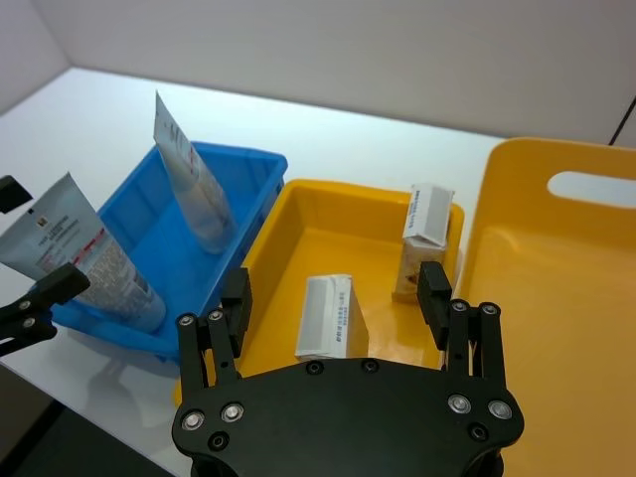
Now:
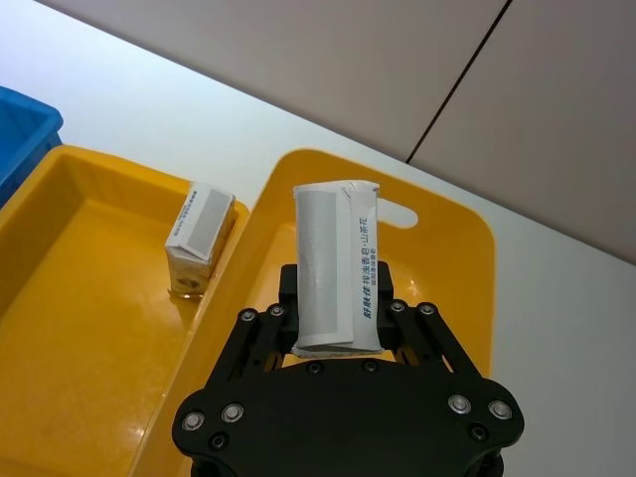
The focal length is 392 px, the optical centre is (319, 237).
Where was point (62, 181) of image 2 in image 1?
[292, 211]
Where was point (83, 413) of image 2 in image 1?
hidden
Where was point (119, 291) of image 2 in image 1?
hidden
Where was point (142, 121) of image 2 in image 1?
[335, 162]
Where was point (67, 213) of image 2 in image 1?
[294, 240]
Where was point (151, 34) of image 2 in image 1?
[330, 95]
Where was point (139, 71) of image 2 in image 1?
[325, 125]
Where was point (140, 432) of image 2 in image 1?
hidden
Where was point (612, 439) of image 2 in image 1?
out of view
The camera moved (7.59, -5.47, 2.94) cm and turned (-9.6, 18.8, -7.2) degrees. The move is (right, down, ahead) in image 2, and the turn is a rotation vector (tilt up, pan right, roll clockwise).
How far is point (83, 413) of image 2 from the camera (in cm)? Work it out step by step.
In image 1: hidden, so can't triangulate
Depth by eye ≈ 30.0 cm
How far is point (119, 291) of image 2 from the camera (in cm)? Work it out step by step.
In image 1: hidden, so can't triangulate
Depth by eye ≈ 34.5 cm
